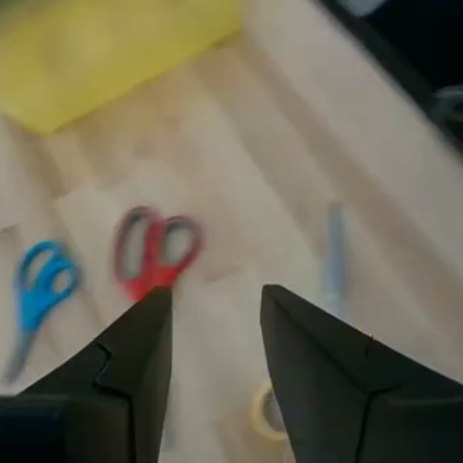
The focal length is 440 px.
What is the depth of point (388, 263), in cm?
32.9
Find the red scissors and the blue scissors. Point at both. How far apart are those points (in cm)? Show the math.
Red scissors: at (156, 273), depth ≈ 35.7 cm
Blue scissors: at (36, 295), depth ≈ 37.7 cm
Offset in the image plane ≈ 10.7 cm
Depth offset = 37.7 - 35.7 = 2.0 cm
Straight-line distance = sqrt(offset in the image plane^2 + depth offset^2) = sqrt(10.7^2 + 2.0^2) = 10.9 cm
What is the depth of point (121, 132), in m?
0.421
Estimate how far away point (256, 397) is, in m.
0.316
